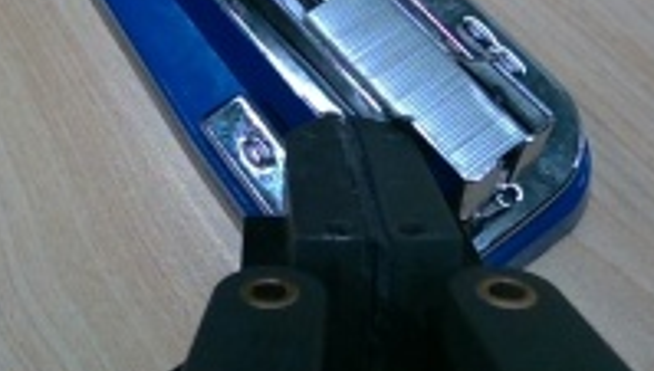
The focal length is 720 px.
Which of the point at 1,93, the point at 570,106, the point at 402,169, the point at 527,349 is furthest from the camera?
the point at 1,93

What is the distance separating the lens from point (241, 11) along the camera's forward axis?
123mm

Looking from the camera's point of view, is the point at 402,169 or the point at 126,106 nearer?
the point at 402,169

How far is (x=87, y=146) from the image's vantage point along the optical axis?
0.138m

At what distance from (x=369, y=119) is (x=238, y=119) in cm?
3.4

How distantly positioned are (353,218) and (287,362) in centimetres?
2.2

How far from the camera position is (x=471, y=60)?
0.396 feet

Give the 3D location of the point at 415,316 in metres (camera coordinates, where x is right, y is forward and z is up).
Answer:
(0.009, 0.078, -0.014)

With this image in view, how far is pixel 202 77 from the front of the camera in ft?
0.424

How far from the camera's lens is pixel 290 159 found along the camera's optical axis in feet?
0.301

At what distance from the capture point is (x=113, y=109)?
5.55 inches

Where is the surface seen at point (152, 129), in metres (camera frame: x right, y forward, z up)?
(-0.035, 0.139, 0.011)

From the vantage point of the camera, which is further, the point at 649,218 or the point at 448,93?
the point at 649,218

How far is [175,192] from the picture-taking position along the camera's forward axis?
5.28 inches

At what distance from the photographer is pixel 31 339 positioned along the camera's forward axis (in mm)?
125

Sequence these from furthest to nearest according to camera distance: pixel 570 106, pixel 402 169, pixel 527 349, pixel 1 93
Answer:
pixel 1 93 → pixel 570 106 → pixel 402 169 → pixel 527 349

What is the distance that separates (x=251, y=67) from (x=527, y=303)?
0.228 ft

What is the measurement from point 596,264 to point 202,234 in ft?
0.228

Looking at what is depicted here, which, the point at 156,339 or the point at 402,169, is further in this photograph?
the point at 156,339

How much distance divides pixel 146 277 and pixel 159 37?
1.78 inches

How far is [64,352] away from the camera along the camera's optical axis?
12.4 centimetres

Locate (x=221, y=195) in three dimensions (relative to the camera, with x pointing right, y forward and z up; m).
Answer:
(-0.020, 0.134, -0.002)
